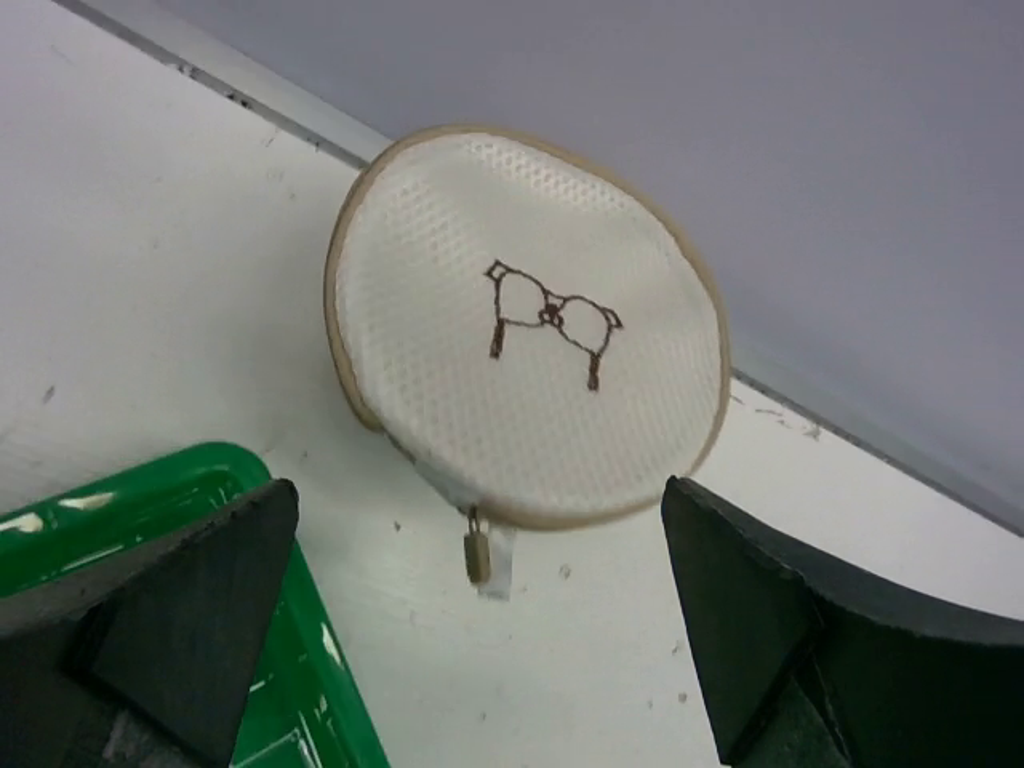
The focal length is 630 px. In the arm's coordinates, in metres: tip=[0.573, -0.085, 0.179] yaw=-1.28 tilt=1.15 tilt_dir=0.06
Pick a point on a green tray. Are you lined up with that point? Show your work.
Green tray: at (308, 720)
Where the gripper would land if it went straight down: (338, 519)
Error right in the picture ≈ -0.012 m
Error up in the picture ≈ -0.078 m
Picture right, in the arm's axes = (cos(yaw), sin(yaw)) = (cos(-1.28), sin(-1.28)) = (0.287, -0.958)
Picture up, in the arm's axes = (-sin(yaw), cos(yaw)) = (0.958, 0.287)
Move = error right * picture right + error up * picture up = -0.012 * (0.287, -0.958) + (-0.078) * (0.958, 0.287) = (-0.078, -0.011) m
Goal = tip + move = (0.573, -0.085) + (-0.078, -0.011) = (0.495, -0.096) m
Distance to move = sqrt((-0.078)^2 + (-0.011)^2) = 0.079 m
Lined up (within 0.02 m)? 0.079 >= 0.02, so no
